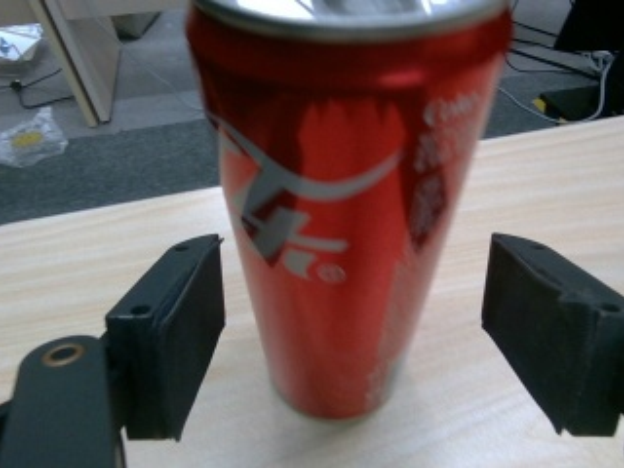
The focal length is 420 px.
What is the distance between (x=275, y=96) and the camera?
0.217ft

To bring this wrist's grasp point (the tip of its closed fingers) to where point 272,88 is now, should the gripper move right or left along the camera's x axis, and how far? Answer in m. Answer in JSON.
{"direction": "left", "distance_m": 0.019}

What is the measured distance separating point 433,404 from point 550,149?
190 mm

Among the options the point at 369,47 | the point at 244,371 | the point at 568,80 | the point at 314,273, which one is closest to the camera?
the point at 369,47

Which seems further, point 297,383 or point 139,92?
point 139,92

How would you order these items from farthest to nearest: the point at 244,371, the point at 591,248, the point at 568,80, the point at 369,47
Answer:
the point at 568,80, the point at 591,248, the point at 244,371, the point at 369,47

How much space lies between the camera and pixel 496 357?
0.176m

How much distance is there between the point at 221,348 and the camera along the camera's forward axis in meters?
0.182

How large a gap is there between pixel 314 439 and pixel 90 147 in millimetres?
1398

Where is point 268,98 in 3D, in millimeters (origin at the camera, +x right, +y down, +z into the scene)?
(-7, -21, 67)

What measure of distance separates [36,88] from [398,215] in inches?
73.61

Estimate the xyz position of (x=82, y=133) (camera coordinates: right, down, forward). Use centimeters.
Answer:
(-73.4, -32.2, 137.1)

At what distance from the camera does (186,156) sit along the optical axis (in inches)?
50.76

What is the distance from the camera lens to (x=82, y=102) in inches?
52.78

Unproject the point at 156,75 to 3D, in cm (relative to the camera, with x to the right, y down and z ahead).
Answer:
(-58.8, -60.3, 161.7)

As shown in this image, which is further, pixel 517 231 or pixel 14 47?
pixel 14 47

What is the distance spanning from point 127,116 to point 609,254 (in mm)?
1504

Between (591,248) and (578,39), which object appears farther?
(578,39)

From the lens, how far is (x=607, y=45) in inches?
49.33

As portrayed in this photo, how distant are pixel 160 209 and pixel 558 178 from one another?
0.233 metres

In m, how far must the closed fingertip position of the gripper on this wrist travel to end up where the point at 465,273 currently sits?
0.111

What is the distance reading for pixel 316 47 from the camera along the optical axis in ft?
0.206

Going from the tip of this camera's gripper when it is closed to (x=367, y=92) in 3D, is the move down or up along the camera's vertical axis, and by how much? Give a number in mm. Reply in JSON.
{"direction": "up", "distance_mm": 29}

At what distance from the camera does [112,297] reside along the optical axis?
0.661 feet

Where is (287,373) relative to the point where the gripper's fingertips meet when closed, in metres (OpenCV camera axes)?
(-0.021, 0.038, 0.026)

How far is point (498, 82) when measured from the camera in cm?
149.0

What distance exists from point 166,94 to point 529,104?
4.127 feet
